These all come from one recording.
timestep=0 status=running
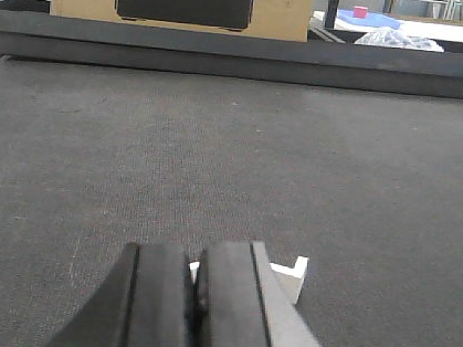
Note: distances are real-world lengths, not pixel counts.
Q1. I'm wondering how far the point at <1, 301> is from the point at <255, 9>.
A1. ~72.4 centimetres

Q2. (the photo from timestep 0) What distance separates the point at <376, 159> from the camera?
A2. 68.1 centimetres or so.

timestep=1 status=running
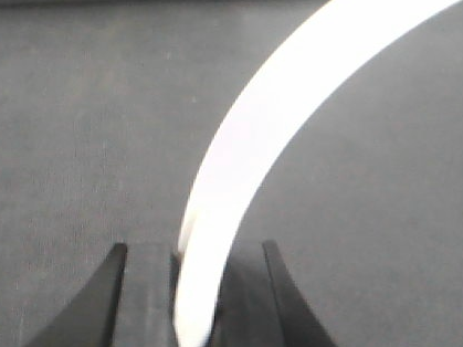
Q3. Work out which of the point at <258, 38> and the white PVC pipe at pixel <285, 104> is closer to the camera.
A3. Should be the white PVC pipe at pixel <285, 104>.

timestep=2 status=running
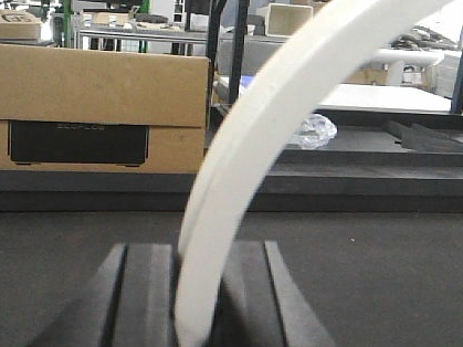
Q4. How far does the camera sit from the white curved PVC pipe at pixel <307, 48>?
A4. The camera is 8.0 centimetres from the white curved PVC pipe at pixel <307, 48>.

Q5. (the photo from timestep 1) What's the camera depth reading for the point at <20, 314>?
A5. 45.5 centimetres.

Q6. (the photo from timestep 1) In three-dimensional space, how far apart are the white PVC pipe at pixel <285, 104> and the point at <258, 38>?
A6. Looks like 76.0 centimetres.

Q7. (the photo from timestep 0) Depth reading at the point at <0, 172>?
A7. It's roughly 51.0 centimetres from the lens.

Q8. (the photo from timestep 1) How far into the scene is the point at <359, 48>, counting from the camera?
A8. The point at <359, 48> sits about 9.1 centimetres away.

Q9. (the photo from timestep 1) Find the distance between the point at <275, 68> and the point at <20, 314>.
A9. My estimate is 42.6 centimetres.

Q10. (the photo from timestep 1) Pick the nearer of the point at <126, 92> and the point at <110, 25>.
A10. The point at <126, 92> is closer to the camera.

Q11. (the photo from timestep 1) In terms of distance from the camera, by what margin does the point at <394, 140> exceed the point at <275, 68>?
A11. Just about 57.9 centimetres.

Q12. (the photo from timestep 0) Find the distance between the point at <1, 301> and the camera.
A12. It's roughly 34.9 centimetres from the lens.

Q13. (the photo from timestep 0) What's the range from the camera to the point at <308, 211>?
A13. The point at <308, 211> sits about 52.8 centimetres away.

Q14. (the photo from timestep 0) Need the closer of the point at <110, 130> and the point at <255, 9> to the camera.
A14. The point at <110, 130> is closest.

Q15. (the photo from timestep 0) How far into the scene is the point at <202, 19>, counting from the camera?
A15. Roughly 93.6 centimetres from the viewpoint.

